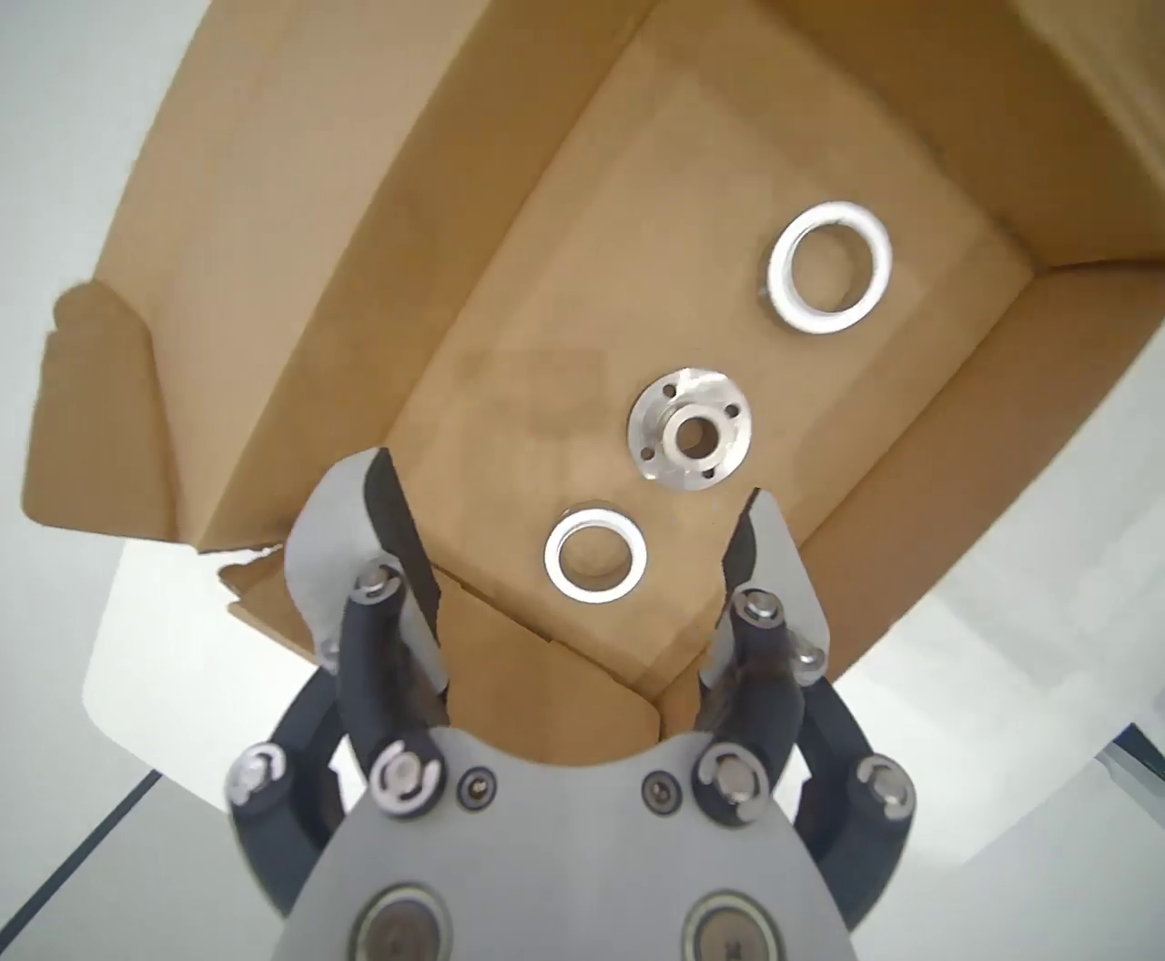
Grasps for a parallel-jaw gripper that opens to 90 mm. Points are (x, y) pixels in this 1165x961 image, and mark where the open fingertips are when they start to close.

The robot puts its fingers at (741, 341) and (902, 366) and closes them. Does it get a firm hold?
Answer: No

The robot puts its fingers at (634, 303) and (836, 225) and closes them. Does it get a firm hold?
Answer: No

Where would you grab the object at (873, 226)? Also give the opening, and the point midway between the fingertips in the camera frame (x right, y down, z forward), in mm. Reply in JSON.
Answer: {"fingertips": [[798, 186], [834, 354]], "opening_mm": 71, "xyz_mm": [107, -90, 180]}

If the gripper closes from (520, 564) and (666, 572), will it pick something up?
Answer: Yes

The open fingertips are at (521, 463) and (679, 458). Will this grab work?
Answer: No

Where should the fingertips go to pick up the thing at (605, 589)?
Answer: [[524, 551], [664, 547]]

